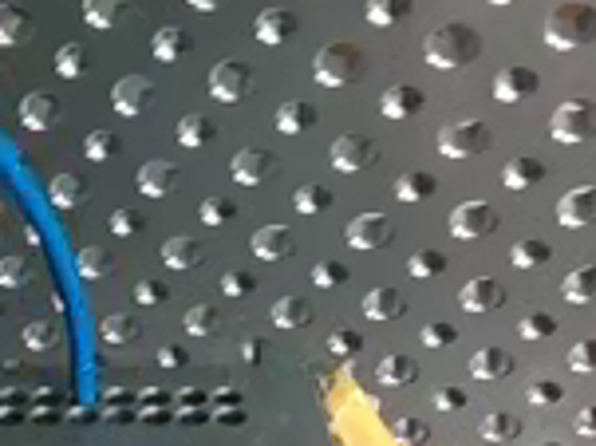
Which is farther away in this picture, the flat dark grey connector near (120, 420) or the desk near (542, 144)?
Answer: The desk
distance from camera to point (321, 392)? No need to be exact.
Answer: Approx. 14 centimeters
